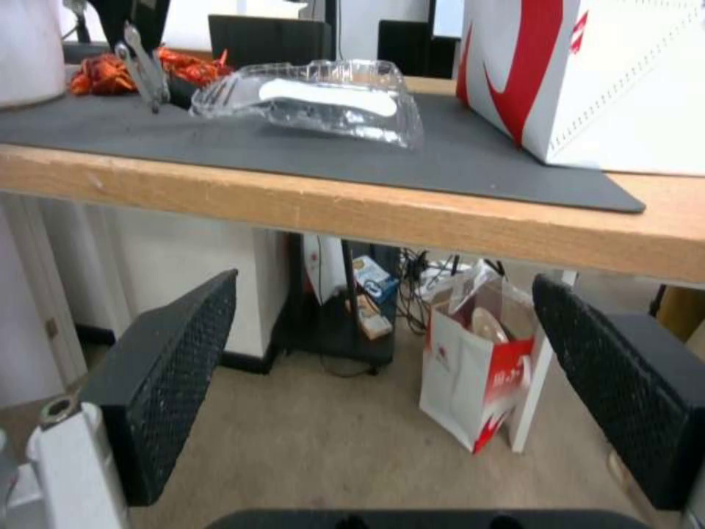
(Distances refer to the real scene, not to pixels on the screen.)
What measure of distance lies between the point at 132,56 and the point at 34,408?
1259 millimetres

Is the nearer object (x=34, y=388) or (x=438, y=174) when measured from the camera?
(x=438, y=174)

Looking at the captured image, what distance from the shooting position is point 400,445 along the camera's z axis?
1.09 metres

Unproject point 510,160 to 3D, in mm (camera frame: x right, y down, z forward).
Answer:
(137, -70, 310)

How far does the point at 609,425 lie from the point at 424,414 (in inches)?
44.66

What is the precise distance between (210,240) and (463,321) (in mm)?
798

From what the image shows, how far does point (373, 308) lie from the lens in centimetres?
135.2

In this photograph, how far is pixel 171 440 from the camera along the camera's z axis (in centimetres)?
8.2

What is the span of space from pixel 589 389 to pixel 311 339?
1.20 metres

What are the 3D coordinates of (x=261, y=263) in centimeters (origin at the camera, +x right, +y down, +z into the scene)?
(-29.1, -1.0, 112.5)

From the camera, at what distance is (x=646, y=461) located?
0.257 feet

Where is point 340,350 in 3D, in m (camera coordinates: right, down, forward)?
(-0.045, 0.215, 1.237)

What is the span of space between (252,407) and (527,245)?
109.4 cm

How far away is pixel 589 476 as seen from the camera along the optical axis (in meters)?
1.03

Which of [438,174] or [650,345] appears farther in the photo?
[438,174]

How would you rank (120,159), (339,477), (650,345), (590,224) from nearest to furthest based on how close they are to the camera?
(650,345) < (590,224) < (120,159) < (339,477)

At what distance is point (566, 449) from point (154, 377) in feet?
4.23

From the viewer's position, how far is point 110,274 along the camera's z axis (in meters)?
1.10

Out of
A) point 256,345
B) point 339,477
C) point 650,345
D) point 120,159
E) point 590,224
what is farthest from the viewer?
point 256,345

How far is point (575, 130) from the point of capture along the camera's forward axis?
291 millimetres

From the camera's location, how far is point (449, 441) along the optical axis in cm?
109.5

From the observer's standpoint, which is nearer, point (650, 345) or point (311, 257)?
point (650, 345)

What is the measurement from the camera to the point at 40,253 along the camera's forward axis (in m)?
1.02
